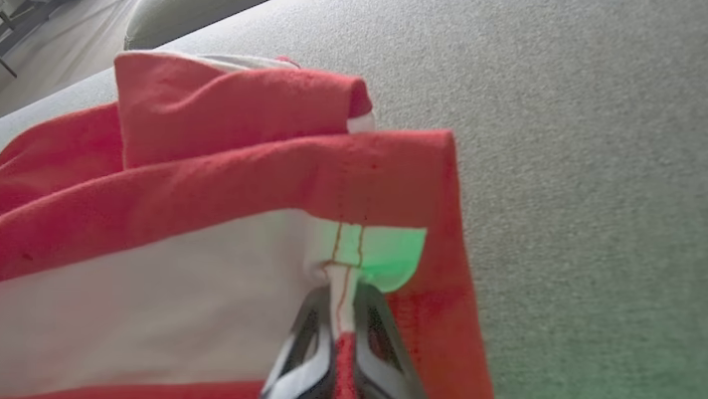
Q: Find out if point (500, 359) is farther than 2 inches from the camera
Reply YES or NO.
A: YES
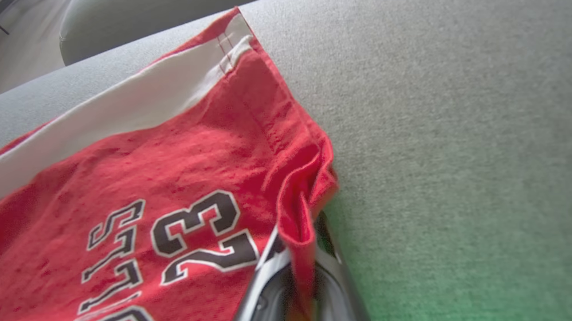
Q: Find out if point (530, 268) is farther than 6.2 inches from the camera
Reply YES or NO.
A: NO
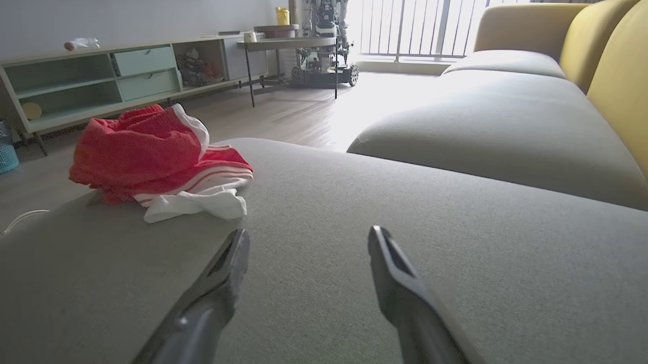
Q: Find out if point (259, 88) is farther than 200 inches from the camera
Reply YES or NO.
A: NO
